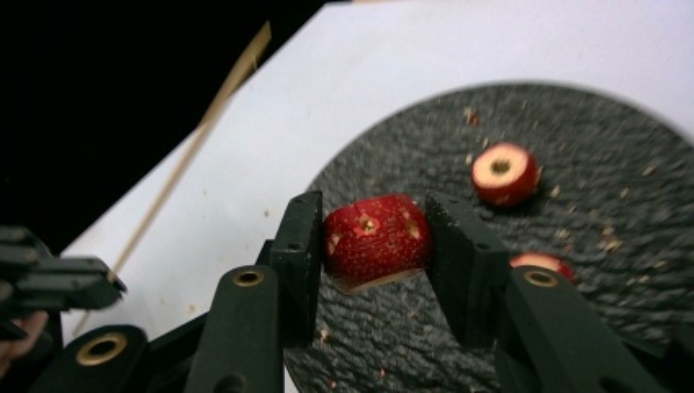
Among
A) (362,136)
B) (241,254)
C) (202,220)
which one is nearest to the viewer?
(362,136)

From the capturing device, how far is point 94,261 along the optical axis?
0.187 metres

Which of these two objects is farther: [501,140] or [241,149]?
[241,149]

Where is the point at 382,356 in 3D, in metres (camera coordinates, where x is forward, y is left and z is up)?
(0.163, -0.016, -0.073)

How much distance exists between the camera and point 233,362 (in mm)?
48

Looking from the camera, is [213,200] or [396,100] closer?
[396,100]

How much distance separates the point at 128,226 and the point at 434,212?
17.06 inches

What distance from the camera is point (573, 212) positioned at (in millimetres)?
161

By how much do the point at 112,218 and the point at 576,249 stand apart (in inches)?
20.07

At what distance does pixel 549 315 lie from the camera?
57 millimetres

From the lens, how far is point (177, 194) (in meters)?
0.406

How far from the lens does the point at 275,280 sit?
2.63 inches

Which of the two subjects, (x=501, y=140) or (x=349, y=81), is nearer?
(x=501, y=140)

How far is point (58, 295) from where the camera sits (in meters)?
0.172

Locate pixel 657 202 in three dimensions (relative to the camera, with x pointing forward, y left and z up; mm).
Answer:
(141, -124, -2)

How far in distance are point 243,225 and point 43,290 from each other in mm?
146

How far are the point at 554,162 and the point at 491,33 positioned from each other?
0.165 metres

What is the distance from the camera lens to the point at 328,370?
0.166 meters

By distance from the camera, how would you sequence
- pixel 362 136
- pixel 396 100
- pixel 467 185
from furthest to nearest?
pixel 396 100 > pixel 362 136 > pixel 467 185

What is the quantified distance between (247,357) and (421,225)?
5.6 centimetres

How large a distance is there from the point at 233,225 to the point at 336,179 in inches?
4.68

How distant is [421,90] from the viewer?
0.293m

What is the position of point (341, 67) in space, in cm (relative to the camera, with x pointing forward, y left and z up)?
(39.2, 0.5, 14.1)
